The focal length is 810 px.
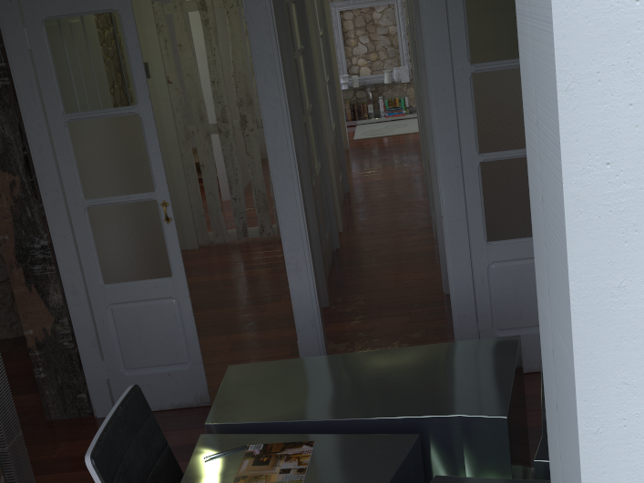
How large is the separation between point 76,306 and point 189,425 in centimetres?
83

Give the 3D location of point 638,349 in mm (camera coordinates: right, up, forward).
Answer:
(392, -135, 986)

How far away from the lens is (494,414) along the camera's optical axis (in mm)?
2608

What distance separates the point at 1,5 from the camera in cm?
377

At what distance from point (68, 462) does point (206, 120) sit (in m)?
3.46

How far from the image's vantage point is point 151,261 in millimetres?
4138

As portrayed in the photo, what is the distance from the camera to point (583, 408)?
102cm

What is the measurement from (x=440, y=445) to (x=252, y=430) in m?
0.64

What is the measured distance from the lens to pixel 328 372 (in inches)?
121

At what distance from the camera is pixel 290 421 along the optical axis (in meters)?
2.77

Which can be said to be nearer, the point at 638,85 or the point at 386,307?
the point at 638,85

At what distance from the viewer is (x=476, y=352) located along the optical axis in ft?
9.95

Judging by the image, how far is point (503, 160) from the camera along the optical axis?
12.6 ft

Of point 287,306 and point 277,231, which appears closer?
point 287,306

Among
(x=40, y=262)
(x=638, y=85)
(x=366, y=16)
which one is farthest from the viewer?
(x=366, y=16)

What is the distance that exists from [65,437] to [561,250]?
3.96m

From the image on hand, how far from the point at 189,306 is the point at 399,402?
1707 millimetres

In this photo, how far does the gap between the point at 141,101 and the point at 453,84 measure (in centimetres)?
148

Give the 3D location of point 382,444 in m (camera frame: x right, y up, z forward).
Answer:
(0.19, -0.63, 2.55)

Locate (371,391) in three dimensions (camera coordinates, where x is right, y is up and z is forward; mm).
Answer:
(175, -531, 2876)

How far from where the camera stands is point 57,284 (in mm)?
4220

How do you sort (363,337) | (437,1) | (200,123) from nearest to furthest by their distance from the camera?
(437,1) < (363,337) < (200,123)

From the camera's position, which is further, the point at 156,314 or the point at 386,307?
the point at 386,307
